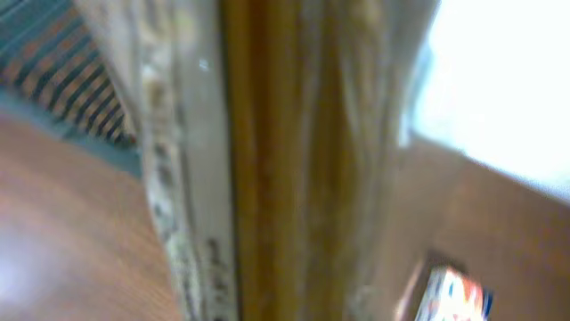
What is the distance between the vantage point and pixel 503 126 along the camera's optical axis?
50.3 centimetres

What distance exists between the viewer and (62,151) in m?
0.541

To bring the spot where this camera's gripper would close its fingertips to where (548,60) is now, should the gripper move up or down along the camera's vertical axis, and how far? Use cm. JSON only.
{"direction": "up", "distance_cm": 16.6}

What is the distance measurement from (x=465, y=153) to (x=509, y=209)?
0.423 feet

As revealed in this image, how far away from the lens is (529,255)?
1.653 feet

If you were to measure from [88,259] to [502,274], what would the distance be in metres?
0.691

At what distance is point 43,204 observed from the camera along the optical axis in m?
0.497

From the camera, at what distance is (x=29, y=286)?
0.443m

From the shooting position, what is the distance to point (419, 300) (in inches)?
18.14

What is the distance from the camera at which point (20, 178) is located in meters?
0.514

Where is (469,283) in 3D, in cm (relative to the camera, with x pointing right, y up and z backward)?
(27.5, -18.2, -42.0)

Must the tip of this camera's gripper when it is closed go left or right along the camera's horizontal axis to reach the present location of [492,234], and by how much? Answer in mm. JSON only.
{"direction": "right", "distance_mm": 378}

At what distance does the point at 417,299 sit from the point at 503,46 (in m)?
0.393

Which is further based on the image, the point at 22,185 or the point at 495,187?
the point at 495,187

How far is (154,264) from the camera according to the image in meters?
0.466

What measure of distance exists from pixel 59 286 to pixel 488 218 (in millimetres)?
739

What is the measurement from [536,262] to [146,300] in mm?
657

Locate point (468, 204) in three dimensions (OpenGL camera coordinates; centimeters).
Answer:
(35.1, -8.4, -53.9)

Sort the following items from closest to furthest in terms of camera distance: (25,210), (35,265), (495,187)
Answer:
(35,265)
(25,210)
(495,187)

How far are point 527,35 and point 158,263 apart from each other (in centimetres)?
61.5

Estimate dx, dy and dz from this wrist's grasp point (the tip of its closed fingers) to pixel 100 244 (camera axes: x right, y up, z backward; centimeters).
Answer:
(-30.1, -10.5, -37.9)

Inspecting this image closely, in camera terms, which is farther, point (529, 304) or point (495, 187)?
point (495, 187)

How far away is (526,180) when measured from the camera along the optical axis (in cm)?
56.7

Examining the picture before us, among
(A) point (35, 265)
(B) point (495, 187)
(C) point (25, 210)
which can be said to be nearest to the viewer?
(A) point (35, 265)

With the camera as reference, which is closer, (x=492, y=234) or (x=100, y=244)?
(x=100, y=244)

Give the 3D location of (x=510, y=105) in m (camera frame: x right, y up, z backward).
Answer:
(0.367, 0.087, -0.460)

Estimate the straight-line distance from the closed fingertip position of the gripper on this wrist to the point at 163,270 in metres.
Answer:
0.438
